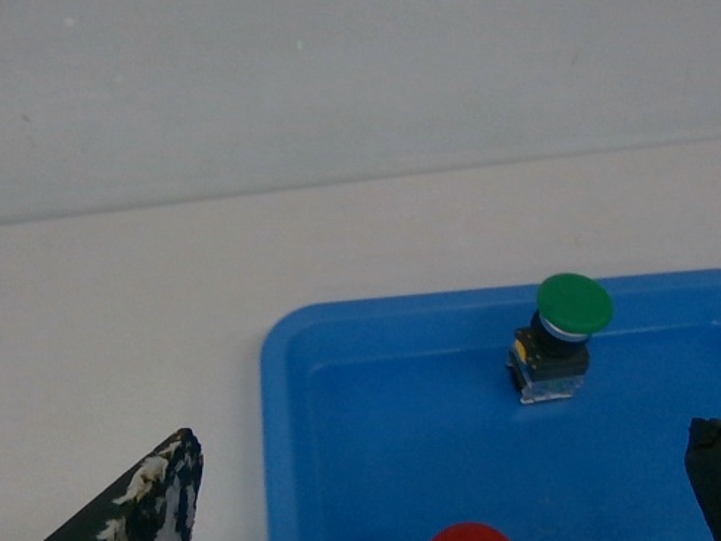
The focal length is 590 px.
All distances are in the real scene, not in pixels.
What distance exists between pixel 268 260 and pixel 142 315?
88mm

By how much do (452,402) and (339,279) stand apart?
0.12m

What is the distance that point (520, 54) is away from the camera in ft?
1.57

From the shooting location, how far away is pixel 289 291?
0.39 meters

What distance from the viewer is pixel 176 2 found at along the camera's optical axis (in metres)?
0.41

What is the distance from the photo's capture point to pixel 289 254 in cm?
41.5

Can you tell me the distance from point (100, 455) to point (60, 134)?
0.24m

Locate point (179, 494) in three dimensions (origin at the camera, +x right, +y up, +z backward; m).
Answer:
(-0.027, -0.034, -0.089)

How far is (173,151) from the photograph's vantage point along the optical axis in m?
0.46

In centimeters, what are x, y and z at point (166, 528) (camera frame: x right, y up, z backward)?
(-2.8, -3.8, -8.5)

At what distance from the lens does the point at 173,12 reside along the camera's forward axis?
0.41 metres

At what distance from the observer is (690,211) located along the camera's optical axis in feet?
1.53

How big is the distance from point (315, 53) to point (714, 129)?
39.1cm

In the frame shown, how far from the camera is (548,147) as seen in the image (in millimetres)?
526

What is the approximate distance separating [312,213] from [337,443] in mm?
194

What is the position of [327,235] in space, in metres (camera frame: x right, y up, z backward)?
(-0.023, 0.024, -0.431)

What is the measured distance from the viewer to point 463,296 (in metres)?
0.35

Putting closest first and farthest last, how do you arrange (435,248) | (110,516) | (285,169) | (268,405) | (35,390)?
(110,516) → (268,405) → (35,390) → (435,248) → (285,169)

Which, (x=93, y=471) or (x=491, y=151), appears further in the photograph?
(x=491, y=151)

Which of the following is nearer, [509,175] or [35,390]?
[35,390]

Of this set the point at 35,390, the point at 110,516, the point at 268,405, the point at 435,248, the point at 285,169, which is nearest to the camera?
the point at 110,516

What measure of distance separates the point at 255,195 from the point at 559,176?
0.811 feet

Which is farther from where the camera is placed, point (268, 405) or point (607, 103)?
point (607, 103)
